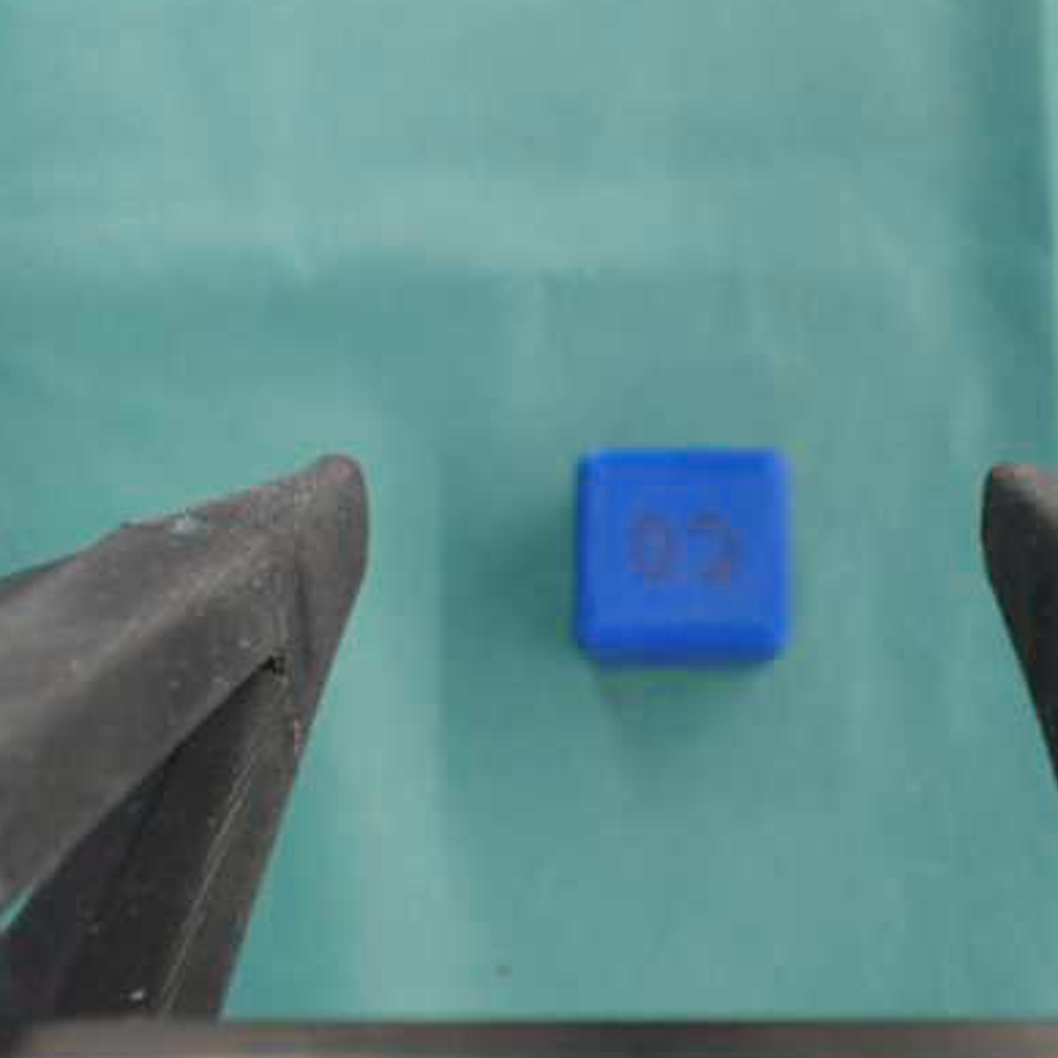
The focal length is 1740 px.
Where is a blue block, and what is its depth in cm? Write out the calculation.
Pixel: (683, 552)
Edge pixels: (573, 557), (789, 557)
Apparent size = 789 − 573 = 216 px
Physical size ≈ 4.0 cm
Depth = focal length × physical size ÷ apparent size = 1740 × 4.0 ÷ 216 = 32.2 cm
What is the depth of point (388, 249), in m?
0.374
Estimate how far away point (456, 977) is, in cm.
34.1
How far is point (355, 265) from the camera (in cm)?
37.3
